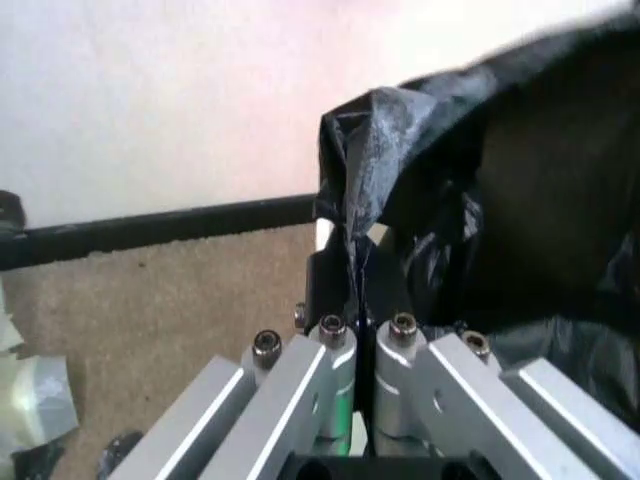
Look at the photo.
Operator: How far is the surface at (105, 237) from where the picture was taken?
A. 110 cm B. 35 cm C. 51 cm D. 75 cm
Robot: C.
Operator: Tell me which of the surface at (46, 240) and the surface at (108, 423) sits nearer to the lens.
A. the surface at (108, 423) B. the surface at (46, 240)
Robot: A.
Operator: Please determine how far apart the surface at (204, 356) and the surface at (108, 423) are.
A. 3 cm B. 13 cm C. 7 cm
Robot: B.
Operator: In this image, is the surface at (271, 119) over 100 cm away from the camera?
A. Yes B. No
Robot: B.
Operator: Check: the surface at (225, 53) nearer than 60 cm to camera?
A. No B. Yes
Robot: B.
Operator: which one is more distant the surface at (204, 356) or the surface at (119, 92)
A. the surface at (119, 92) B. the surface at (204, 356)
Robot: B.
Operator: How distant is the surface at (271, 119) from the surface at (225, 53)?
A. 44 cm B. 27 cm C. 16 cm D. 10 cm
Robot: D.
